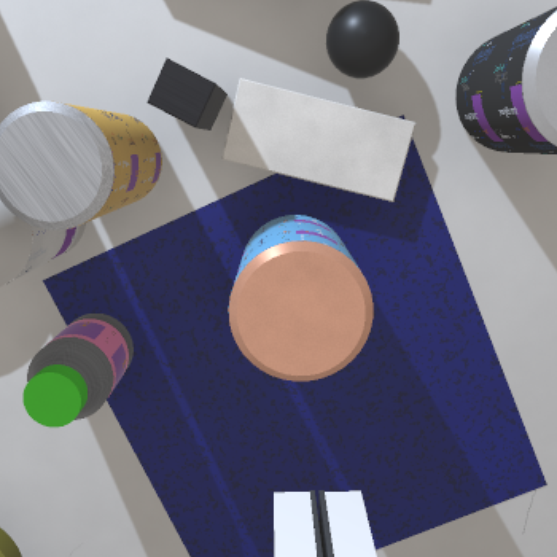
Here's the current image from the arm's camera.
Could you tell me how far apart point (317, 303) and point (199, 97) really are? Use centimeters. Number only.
11.5
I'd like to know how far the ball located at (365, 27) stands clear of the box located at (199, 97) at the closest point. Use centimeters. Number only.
6.0
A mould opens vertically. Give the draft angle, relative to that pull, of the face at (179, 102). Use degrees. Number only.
90
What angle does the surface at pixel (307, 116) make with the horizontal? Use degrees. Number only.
0
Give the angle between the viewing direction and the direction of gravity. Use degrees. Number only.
11
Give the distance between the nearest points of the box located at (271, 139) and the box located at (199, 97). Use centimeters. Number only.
0.6
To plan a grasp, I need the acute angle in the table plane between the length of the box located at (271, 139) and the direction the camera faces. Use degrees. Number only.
76
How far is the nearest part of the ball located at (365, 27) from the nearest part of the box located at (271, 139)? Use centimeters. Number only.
1.5
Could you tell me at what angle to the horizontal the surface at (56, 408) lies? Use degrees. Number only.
0
